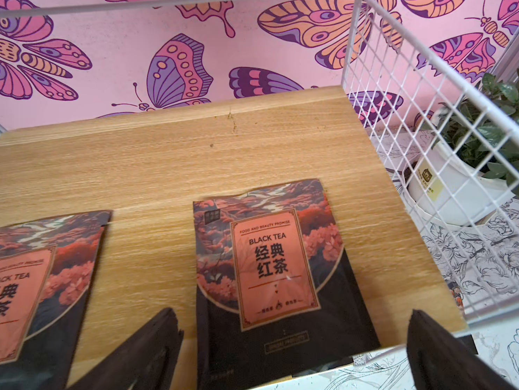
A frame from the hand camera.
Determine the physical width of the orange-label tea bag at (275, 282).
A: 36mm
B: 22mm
A

